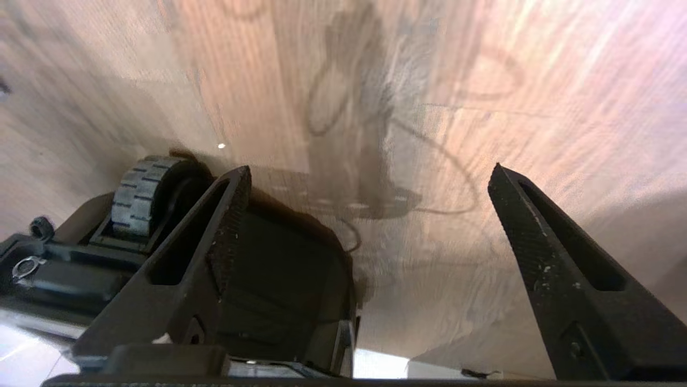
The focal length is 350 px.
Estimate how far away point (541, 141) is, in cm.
34.5
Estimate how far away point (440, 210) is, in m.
0.466
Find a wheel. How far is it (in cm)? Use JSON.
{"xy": [151, 180], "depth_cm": 41.6}
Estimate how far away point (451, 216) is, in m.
0.472
